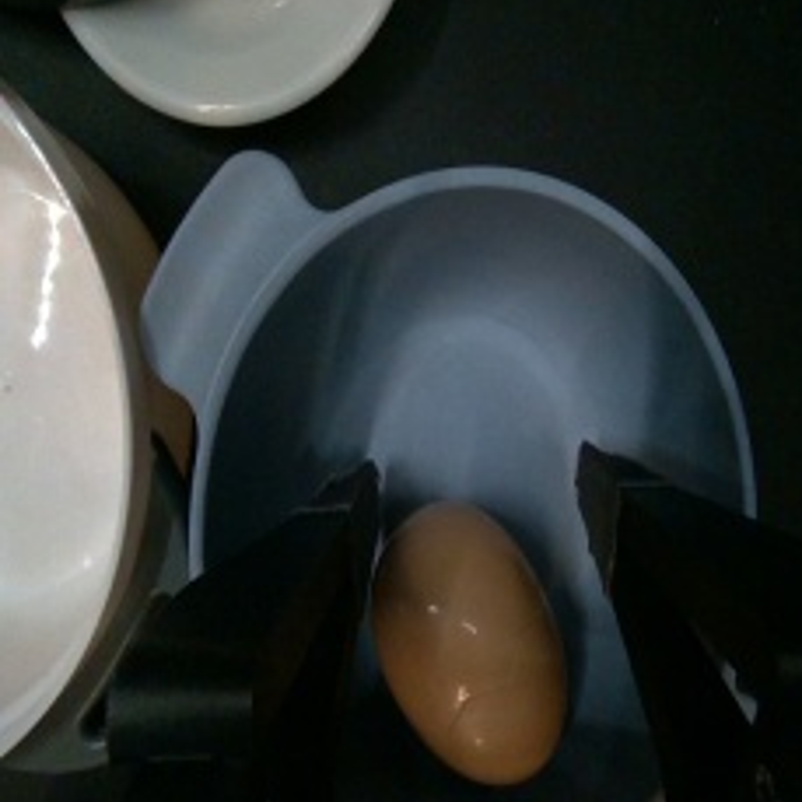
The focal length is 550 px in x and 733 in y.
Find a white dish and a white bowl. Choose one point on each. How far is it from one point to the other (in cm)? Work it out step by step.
White dish: pixel (229, 43), depth ≈ 15.2 cm
White bowl: pixel (54, 499), depth ≈ 15.8 cm
Difference in the image plane ≈ 11.0 cm
Depth difference = 15.8 - 15.2 = 0.6 cm
Distance = √(difference in the image plane² + depth difference²) = √(11.0² + 0.6²) = 11.0 cm
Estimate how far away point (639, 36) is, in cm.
16.4
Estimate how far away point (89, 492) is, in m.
0.158
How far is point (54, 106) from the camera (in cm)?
15.6
